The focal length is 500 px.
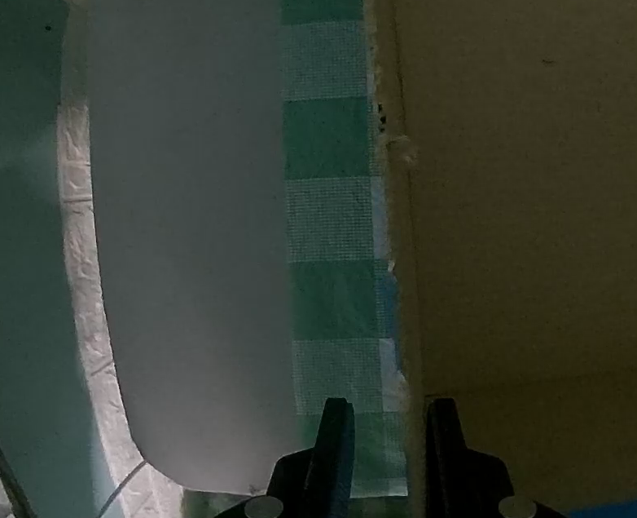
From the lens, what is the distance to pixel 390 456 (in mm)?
185

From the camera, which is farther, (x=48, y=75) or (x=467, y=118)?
(x=48, y=75)

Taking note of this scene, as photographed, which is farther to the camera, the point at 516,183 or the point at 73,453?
the point at 73,453

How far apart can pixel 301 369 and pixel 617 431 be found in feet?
0.38

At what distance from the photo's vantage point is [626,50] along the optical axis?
151mm

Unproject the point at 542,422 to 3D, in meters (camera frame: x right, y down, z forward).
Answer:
(0.070, 0.052, 0.141)

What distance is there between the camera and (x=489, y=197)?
0.547 feet

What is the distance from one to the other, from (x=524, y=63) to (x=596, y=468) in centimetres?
13.7

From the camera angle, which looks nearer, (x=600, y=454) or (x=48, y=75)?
(x=600, y=454)

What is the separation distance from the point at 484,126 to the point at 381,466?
0.447ft

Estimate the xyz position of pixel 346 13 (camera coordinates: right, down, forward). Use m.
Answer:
(0.008, -0.090, 0.168)

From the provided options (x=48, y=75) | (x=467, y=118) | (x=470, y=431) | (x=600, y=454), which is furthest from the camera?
(x=48, y=75)

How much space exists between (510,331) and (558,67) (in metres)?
0.10

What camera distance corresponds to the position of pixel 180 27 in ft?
0.59

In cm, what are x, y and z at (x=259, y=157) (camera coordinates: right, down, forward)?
(-2.2, -3.7, 18.0)

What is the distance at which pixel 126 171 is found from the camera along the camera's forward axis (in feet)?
0.62

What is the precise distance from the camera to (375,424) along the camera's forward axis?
0.18m

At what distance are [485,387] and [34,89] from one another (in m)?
0.51

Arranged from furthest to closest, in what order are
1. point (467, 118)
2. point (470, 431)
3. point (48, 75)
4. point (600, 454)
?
point (48, 75)
point (467, 118)
point (470, 431)
point (600, 454)

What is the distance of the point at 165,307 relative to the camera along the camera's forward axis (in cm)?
19.4

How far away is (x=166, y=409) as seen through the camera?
20.0cm

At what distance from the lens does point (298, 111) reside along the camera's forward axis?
17.5 cm

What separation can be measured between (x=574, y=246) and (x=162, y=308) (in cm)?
16.1
